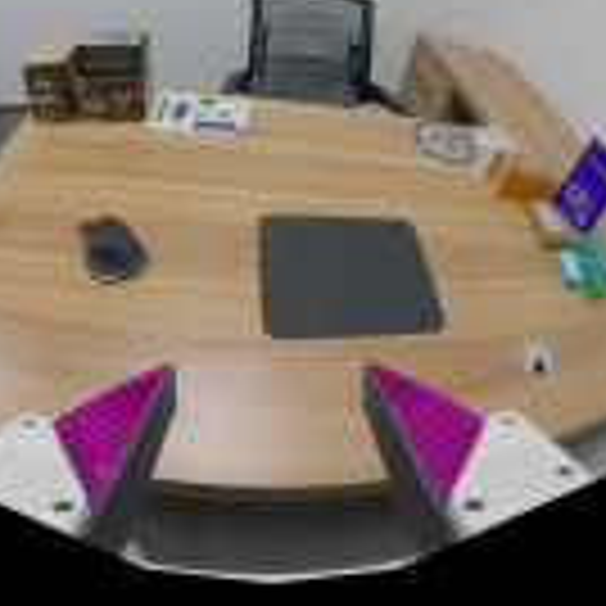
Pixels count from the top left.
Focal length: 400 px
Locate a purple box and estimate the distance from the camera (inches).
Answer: column 590, row 178, 26 inches
